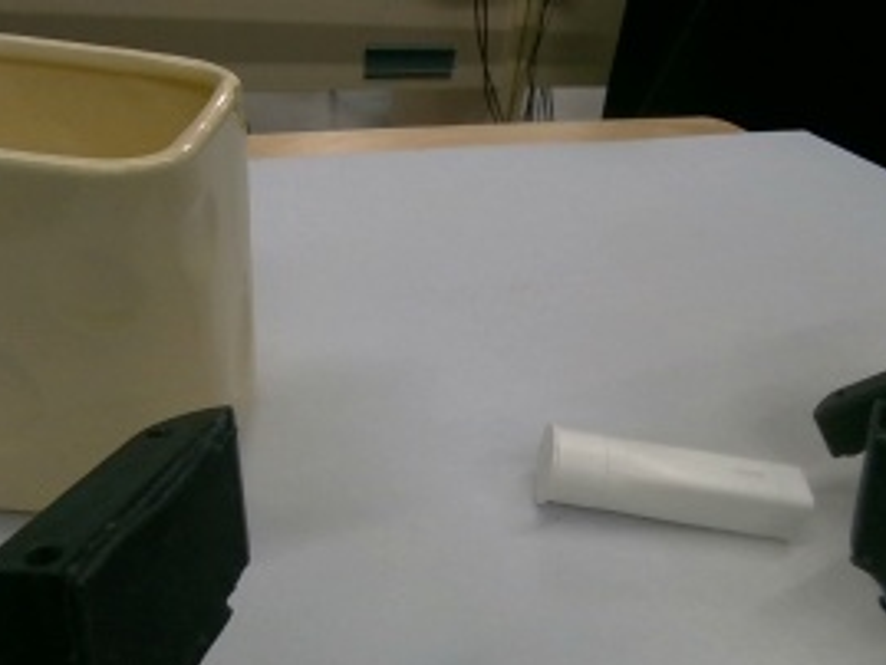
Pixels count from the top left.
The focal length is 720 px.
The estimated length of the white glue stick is 9.0 centimeters.
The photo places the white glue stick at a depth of 22.8 centimeters.
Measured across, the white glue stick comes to 2.3 centimeters.
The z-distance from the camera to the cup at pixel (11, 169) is 13.7 centimeters.
